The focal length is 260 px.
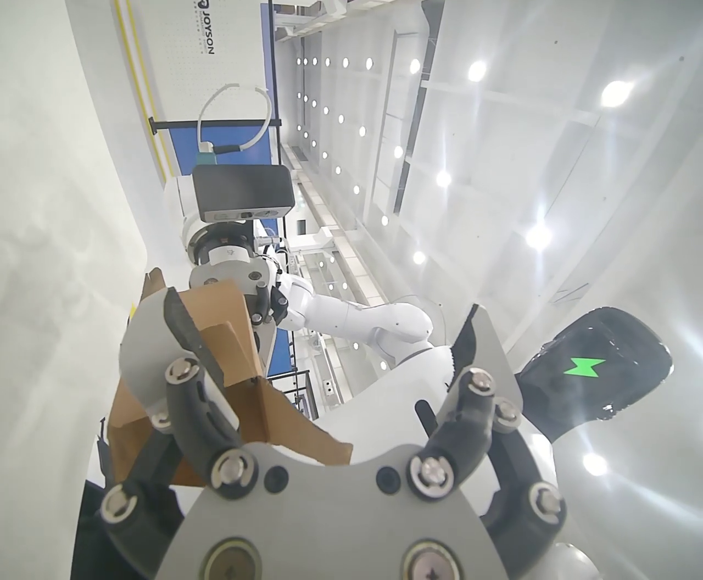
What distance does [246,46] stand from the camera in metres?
2.071

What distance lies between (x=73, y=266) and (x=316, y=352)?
6094 mm

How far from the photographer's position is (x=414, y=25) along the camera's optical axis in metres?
4.327

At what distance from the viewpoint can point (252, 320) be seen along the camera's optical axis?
21.6 cm

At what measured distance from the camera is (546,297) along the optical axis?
377.7cm

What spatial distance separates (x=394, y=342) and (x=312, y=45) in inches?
362.88

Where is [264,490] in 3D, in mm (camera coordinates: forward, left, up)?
(54, 15, -41)

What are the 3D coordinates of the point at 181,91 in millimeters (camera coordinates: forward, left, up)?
(2193, 1358, 1786)

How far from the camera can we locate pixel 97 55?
4.982 feet

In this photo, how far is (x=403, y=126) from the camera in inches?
204.66

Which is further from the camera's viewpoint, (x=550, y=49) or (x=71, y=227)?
(x=550, y=49)

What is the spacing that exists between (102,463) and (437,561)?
3.052 feet

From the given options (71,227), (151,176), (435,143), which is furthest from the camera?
(435,143)

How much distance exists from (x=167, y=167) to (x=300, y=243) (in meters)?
4.932

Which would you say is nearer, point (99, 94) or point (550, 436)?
point (550, 436)

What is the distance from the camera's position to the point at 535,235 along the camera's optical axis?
3709 mm

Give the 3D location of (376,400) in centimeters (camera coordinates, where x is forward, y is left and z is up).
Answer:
(44.9, -6.9, -18.1)

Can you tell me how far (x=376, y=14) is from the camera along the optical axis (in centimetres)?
488.5

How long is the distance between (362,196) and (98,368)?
283.63 inches

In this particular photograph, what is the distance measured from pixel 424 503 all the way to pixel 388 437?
15.31 inches

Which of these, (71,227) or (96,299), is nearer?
(71,227)

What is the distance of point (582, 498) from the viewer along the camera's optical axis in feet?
10.494

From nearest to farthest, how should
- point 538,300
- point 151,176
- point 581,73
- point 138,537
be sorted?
point 138,537 → point 151,176 → point 581,73 → point 538,300
